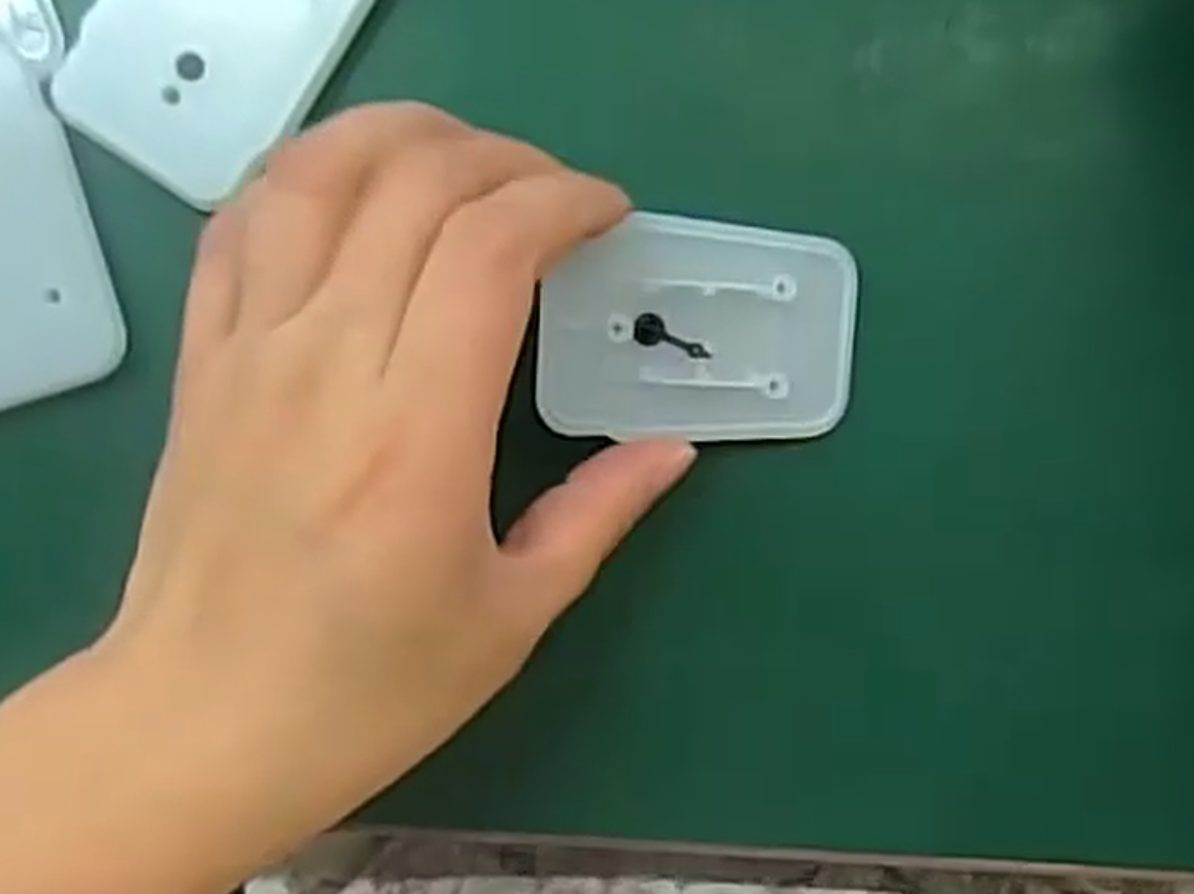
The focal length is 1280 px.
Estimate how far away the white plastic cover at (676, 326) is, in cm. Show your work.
Opposite edges: (536, 326), (855, 326)
Real span ≈ 6.6 cm
Span in pixels = 855 - 536 = 319 px
Depth = focal length * real span / span in pixels = 1280 * 6.6 / 319 = 26.5 cm
